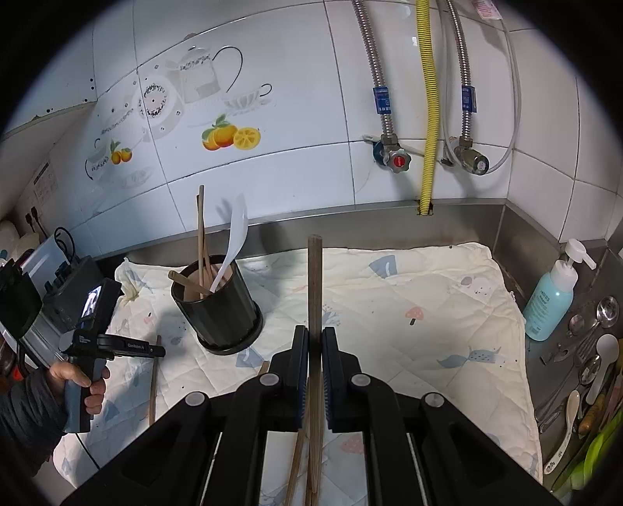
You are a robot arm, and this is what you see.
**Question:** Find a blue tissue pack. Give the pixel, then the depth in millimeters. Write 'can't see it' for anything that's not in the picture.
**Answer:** can't see it

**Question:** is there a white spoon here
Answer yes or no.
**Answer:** yes

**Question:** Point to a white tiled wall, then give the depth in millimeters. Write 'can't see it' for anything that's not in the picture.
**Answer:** (311, 117), 307 millimeters

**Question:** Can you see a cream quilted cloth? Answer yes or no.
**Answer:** yes

